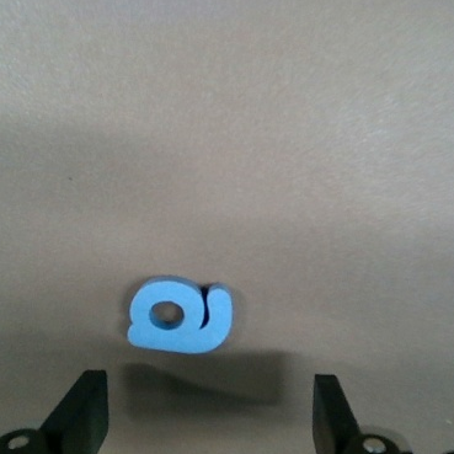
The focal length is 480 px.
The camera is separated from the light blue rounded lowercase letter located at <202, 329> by 155 millimeters.
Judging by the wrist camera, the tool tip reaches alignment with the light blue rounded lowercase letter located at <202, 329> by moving up.
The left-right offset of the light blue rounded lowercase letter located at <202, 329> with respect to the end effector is 2 millimeters left.
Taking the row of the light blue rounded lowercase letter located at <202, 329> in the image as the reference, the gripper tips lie below it.
